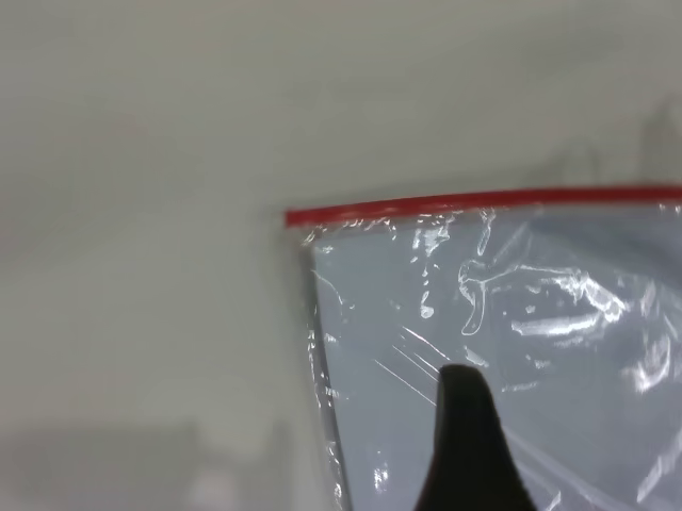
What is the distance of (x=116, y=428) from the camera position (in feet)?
1.049

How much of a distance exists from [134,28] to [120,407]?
0.701 ft

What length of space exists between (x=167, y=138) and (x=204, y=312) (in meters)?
0.101

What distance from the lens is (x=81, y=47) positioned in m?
0.367

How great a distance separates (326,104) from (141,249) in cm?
13.6

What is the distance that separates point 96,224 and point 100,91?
0.254 feet

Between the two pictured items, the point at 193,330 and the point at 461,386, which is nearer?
the point at 461,386

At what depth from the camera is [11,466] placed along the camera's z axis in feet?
0.990

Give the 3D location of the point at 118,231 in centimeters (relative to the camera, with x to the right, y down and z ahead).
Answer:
(-12.0, -1.7, 34.5)

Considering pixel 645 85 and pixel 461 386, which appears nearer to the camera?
pixel 461 386

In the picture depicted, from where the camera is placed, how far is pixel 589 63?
409 mm

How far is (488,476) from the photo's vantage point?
87 millimetres

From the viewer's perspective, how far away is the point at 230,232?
361mm

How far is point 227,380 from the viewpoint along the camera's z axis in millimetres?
339

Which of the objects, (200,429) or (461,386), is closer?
(461,386)

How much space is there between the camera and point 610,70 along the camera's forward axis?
410mm

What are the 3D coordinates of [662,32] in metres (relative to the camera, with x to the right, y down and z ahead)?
(0.203, -0.150, 0.427)

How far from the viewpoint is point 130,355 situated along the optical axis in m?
0.331

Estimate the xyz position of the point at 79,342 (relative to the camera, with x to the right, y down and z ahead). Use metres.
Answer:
(-0.133, 0.039, 0.326)

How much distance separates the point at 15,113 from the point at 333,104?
17.1 cm

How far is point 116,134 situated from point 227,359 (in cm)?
13.7
